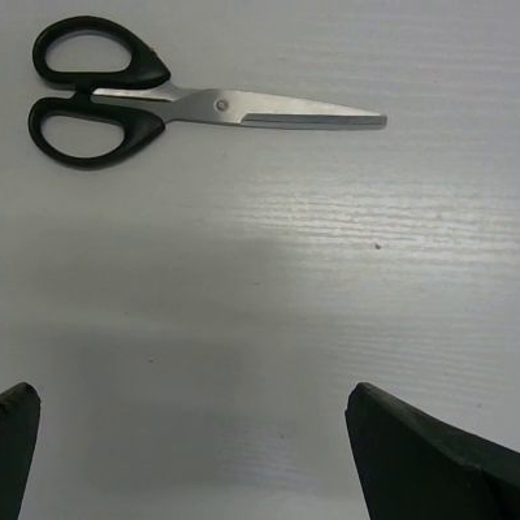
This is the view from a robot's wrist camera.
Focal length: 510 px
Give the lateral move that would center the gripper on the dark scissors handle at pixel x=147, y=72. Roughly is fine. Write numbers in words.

two centimetres left

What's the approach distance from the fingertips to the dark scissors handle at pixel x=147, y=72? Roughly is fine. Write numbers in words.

fifteen centimetres

